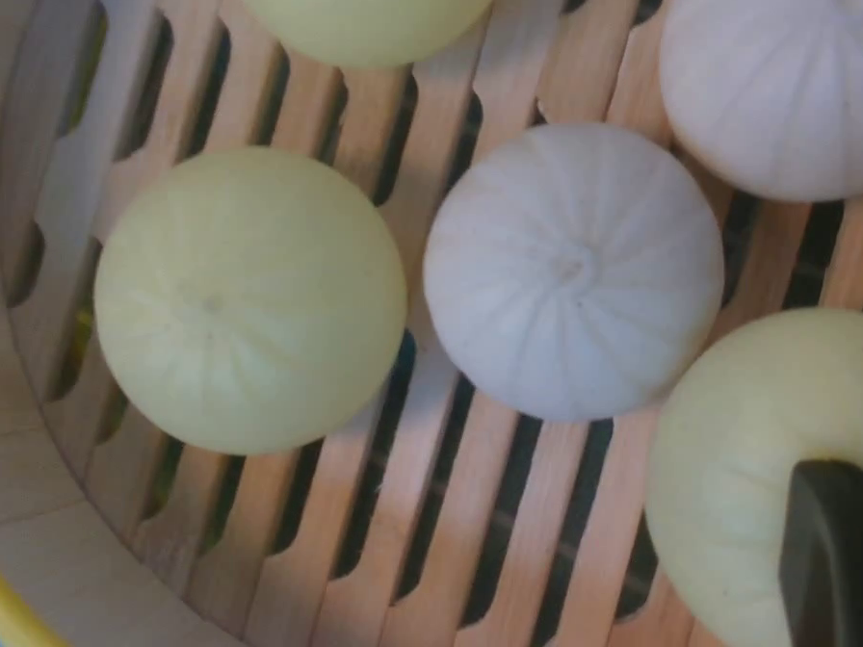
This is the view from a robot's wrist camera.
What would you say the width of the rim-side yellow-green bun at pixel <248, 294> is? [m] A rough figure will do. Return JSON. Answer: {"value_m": 0.05}
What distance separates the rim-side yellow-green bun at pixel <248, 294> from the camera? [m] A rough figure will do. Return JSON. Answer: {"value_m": 0.14}
